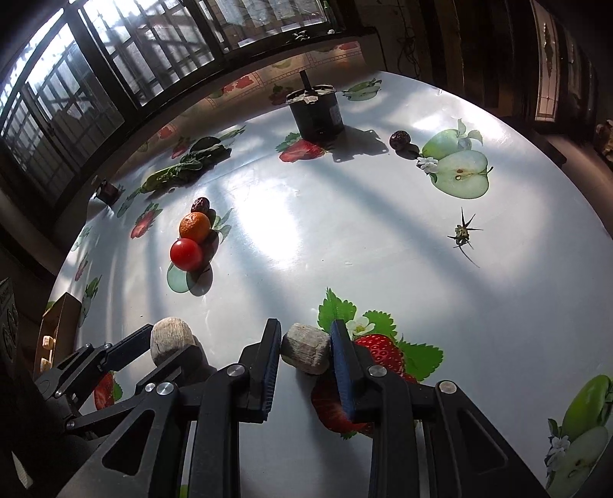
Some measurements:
how far apart the spot at pixel (141, 279) and the smaller pale chunk @ (305, 347)
Report lengths in m. No need to be exact. Tell me briefly.

The distance is about 0.22 metres.

What is the depth value of the smaller pale chunk @ (305, 347) in m? No need to be exact. Tell me briefly.

It's 0.11 metres away.

So how far away from us is the spot at pixel (482, 330) in this picture in m? No need to be exact. Tell me briefly.

Roughly 0.10 metres.

How much extra depth does the spot at pixel (418, 110) have over the spot at pixel (350, 241) in m? No need to be exact. Tell me briefly.

My estimate is 0.05 metres.

Kindly provide the distance between the spot at pixel (418, 110) and the spot at pixel (408, 136). Report lengths in m. No need to be exact. Tell me briefly.

Close to 0.07 metres.

depth from camera for the spot at pixel (408, 136)
Report lengths in m. No need to be exact. Tell me briefly.

Its depth is about 0.19 metres.

checking depth order, the spot at pixel (141, 279) or the spot at pixel (344, 98) nearer the camera? Tell me briefly.

It's the spot at pixel (141, 279).

does the spot at pixel (185, 209) sit further than 0.6 metres away from the lens

no

